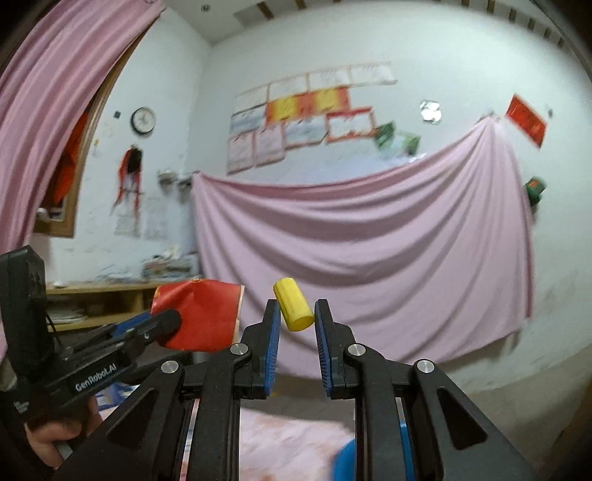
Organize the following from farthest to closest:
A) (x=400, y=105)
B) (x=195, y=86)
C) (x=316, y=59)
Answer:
(x=195, y=86)
(x=316, y=59)
(x=400, y=105)

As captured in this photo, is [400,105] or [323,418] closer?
[323,418]

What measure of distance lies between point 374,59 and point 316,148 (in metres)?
0.817

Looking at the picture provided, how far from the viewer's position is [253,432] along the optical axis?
0.311 metres

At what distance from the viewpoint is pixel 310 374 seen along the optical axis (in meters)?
0.979

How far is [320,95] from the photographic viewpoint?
3.861 feet

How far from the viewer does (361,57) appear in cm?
108.3

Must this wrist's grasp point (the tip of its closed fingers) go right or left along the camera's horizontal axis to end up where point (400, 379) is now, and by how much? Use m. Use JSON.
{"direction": "right", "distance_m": 0.035}

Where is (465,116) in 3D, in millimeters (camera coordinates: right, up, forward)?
(983, 748, 860)

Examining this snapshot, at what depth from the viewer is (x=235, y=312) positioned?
0.574 feet

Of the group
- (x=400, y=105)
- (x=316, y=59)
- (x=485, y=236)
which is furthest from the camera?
(x=316, y=59)

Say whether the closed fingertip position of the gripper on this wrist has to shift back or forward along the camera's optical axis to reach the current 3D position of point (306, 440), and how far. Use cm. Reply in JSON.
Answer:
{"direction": "forward", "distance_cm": 15.6}

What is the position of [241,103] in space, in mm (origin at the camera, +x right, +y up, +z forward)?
(-373, 1042, 1384)

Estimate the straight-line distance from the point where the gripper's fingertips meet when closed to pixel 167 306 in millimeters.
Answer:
116

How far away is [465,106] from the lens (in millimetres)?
854

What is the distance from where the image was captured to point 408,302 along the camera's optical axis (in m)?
0.921

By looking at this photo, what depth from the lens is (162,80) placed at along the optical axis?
3.860 ft

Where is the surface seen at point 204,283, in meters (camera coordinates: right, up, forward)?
(-0.076, -0.031, 0.183)

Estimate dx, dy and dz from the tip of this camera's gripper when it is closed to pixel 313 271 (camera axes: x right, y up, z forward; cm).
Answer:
(9.4, -7.8, 94.3)

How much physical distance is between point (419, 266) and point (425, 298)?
147 mm

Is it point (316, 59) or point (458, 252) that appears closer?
point (458, 252)

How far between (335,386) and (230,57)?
2.355 m

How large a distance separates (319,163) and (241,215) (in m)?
0.508

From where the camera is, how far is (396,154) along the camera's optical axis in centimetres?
101.6

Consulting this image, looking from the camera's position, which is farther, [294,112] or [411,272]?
[294,112]

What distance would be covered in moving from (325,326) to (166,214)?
1567 mm

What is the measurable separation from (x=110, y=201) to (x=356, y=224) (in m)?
1.324
